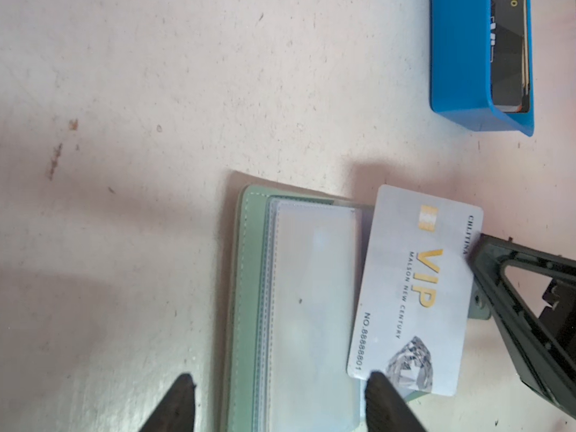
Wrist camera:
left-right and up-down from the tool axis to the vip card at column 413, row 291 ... 6.5 centimeters right, 3.1 centimeters down
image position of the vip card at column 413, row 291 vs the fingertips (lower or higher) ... higher
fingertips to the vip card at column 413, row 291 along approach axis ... 7.3 centimeters
